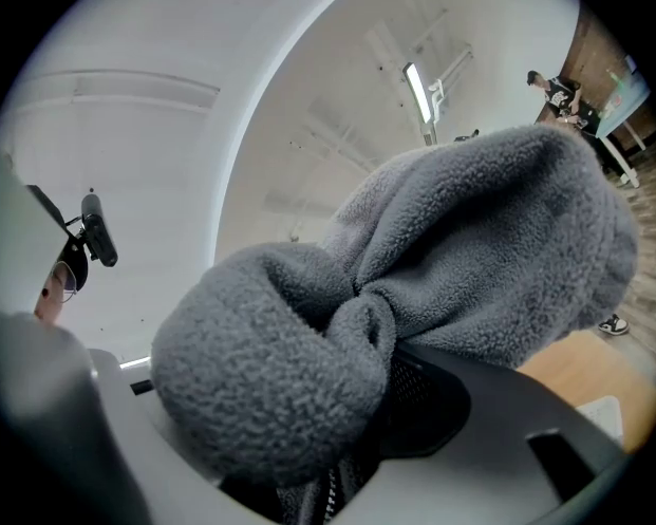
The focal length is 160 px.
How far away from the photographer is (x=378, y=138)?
2.350 metres

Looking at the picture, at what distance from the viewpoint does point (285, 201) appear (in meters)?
2.418

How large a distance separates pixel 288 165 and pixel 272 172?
5.165ft

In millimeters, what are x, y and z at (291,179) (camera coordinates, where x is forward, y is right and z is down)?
(2142, -544, -1215)

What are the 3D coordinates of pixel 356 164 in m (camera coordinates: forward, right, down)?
(2.605, 0.512, -1.791)

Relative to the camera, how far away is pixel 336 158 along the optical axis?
2.294 meters

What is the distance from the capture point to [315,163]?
7.072 ft

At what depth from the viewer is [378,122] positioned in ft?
6.655

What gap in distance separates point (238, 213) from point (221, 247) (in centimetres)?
23.3

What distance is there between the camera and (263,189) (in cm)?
71.9

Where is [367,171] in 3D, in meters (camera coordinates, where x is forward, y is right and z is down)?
(2.918, 0.785, -1.844)

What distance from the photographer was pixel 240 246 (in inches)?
35.56

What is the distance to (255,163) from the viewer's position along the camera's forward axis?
1.918 ft

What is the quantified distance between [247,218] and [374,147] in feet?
9.251

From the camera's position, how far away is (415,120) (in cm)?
228.2
